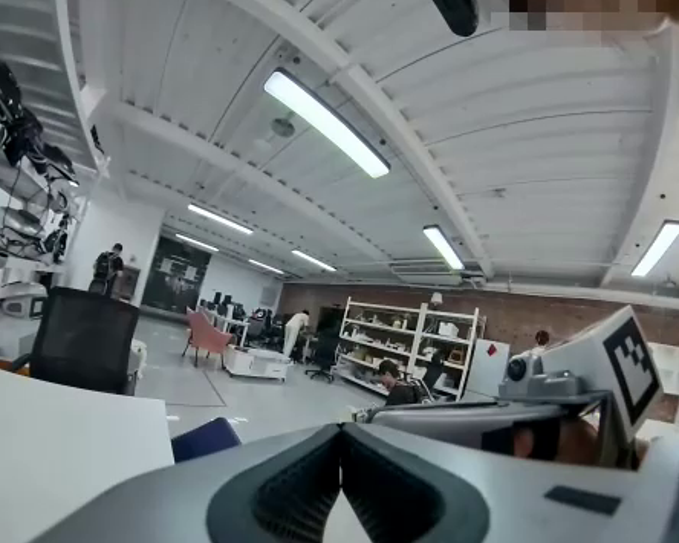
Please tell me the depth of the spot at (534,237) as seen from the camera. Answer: Roughly 103.9in
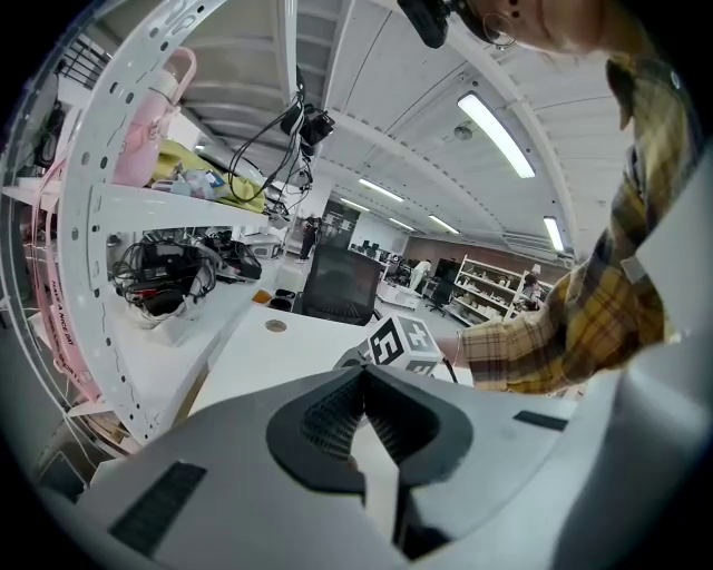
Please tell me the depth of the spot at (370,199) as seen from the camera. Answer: Roughly 193.7in
